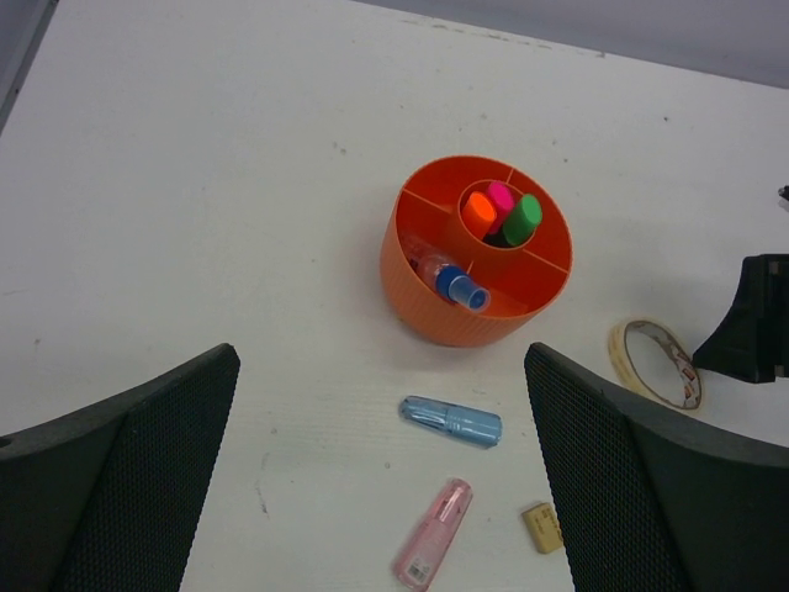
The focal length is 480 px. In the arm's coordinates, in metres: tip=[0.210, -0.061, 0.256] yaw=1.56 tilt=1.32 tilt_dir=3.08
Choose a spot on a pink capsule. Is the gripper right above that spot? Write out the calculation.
Pink capsule: at (434, 532)
Where the gripper would land: (326, 476)
Gap right in the image ≈ 0.082 m
Gap up in the image ≈ -0.038 m
Image right, in the arm's axes = (cos(yaw), sin(yaw)) = (cos(1.56), sin(1.56)) = (0.011, 1.000)
Image up, in the arm's axes = (-sin(yaw), cos(yaw)) = (-1.000, 0.011)
Move = gap right × image right + gap up × image up = 0.082 × (0.011, 1.000) + (-0.038) × (-1.000, 0.011) = (0.039, 0.082) m
Goal = tip + move = (0.210, -0.061) + (0.039, 0.082) = (0.249, 0.021) m
Distance to move = √(0.039² + 0.082²) = 0.091 m
Lined up (within 0.02 m)? 0.091 ≥ 0.02, so no
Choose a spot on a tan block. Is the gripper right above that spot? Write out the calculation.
Tan block: at (539, 527)
Where the gripper would land: (326, 476)
Gap right in the image ≈ 0.167 m
Gap up in the image ≈ -0.035 m
Image right, in the arm's axes = (cos(yaw), sin(yaw)) = (cos(1.56), sin(1.56)) = (0.011, 1.000)
Image up, in the arm's axes = (-sin(yaw), cos(yaw)) = (-1.000, 0.011)
Move = gap right × image right + gap up × image up = 0.167 × (0.011, 1.000) + (-0.035) × (-1.000, 0.011) = (0.037, 0.167) m
Goal = tip + move = (0.210, -0.061) + (0.037, 0.167) = (0.247, 0.106) m
Distance to move = √(0.037² + 0.167²) = 0.171 m
Lined up (within 0.02 m)? 0.171 ≥ 0.02, so no
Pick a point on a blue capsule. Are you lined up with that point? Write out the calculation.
Blue capsule: at (453, 421)
Where the gripper would land: (326, 476)
Gap right in the image ≈ 0.099 m
Gap up in the image ≈ 0.044 m
Image right, in the arm's axes = (cos(yaw), sin(yaw)) = (cos(1.56), sin(1.56)) = (0.011, 1.000)
Image up, in the arm's axes = (-sin(yaw), cos(yaw)) = (-1.000, 0.011)
Move = gap right × image right + gap up × image up = 0.099 × (0.011, 1.000) + 0.044 × (-1.000, 0.011) = (-0.043, 0.099) m
Goal = tip + move = (0.210, -0.061) + (-0.043, 0.099) = (0.167, 0.038) m
Distance to move = √((-0.043)² + 0.099²) = 0.108 m
Lined up (within 0.02 m)? 0.108 ≥ 0.02, so no
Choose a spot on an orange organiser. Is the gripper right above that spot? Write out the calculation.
Orange organiser: at (421, 284)
Where the gripper would land: (326, 476)
Gap right in the image ≈ 0.053 m
Gap up in the image ≈ 0.120 m
Image right, in the arm's axes = (cos(yaw), sin(yaw)) = (cos(1.56), sin(1.56)) = (0.011, 1.000)
Image up, in the arm's axes = (-sin(yaw), cos(yaw)) = (-1.000, 0.011)
Move = gap right × image right + gap up × image up = 0.053 × (0.011, 1.000) + 0.120 × (-1.000, 0.011) = (-0.119, 0.054) m
Goal = tip + move = (0.210, -0.061) + (-0.119, 0.054) = (0.091, -0.007) m
Distance to move = √((-0.119)² + 0.054²) = 0.131 m
Lined up (within 0.02 m)? 0.131 ≥ 0.02, so no
